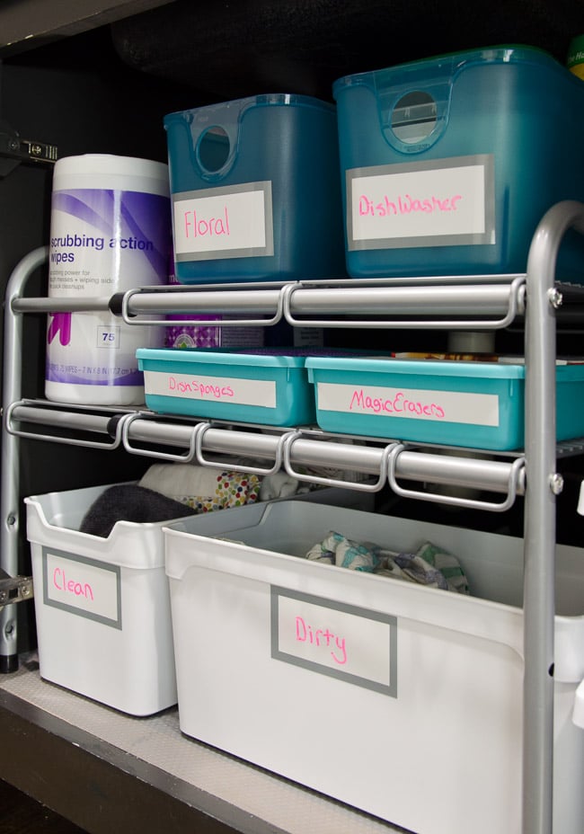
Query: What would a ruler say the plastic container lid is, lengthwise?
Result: ~3.9 inches.
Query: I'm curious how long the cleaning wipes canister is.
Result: ~8.6 inches.
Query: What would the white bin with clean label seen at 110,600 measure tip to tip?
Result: ~11.2 inches.
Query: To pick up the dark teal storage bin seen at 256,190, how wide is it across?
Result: ~5.2 inches.
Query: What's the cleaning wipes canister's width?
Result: ~4.2 inches.
